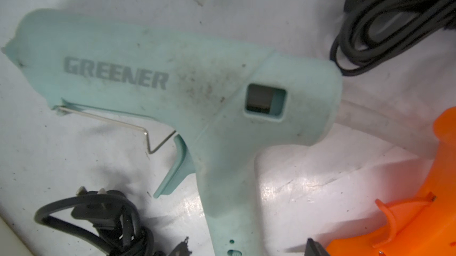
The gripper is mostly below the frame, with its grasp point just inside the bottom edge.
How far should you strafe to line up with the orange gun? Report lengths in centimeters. 10.5 cm right.
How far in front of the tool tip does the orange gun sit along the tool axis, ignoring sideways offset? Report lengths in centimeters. 0.9 cm.
